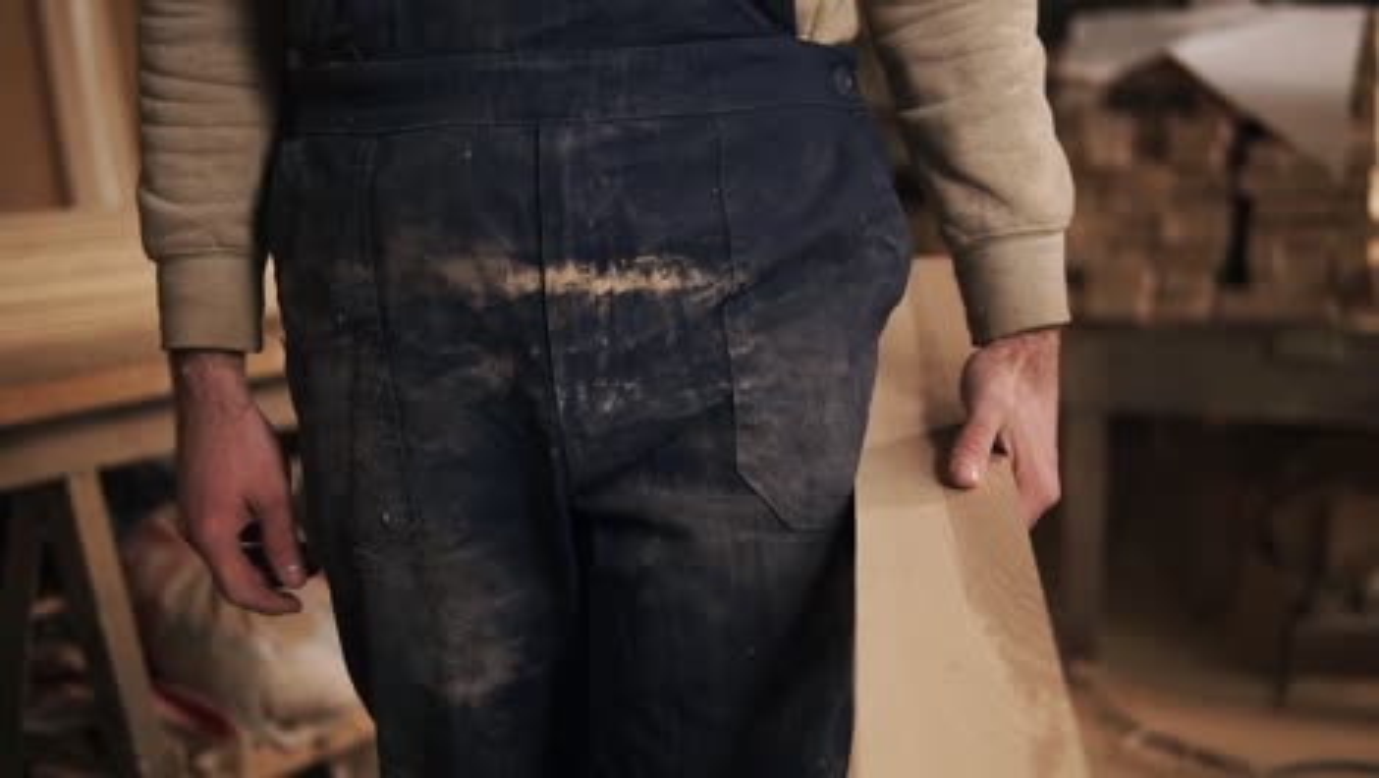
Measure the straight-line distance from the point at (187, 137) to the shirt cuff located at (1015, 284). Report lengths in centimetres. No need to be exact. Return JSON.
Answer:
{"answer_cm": 56}
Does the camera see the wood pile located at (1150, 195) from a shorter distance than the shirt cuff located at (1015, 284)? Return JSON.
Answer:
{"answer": false}
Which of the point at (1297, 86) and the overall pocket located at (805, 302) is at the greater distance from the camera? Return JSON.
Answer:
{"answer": "point at (1297, 86)"}
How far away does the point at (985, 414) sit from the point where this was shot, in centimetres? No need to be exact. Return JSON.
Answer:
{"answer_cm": 132}
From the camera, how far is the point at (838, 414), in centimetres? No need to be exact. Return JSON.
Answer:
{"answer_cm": 125}
